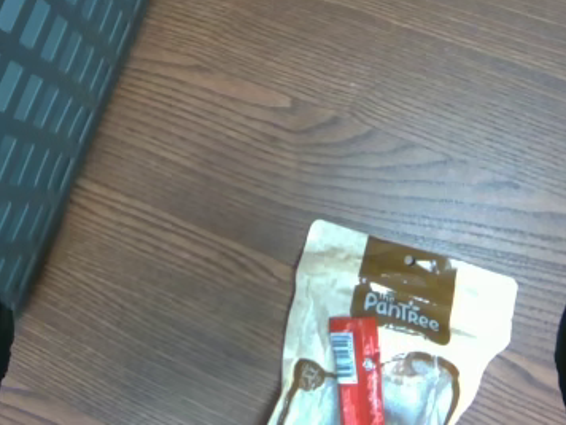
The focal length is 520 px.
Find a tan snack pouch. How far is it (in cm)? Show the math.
Position in the image: (395, 376)
Endpoints: (287, 321), (491, 358)
Size in the image = √((491 − 287)² + (358 − 321)²) = 207 px
True size ≈ 14.5 cm
Distance = focal length × true size / size in the image = 520 × 14.5 / 207 = 36.4 cm
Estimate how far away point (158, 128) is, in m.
0.42
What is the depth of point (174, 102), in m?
0.42
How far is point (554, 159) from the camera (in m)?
0.40
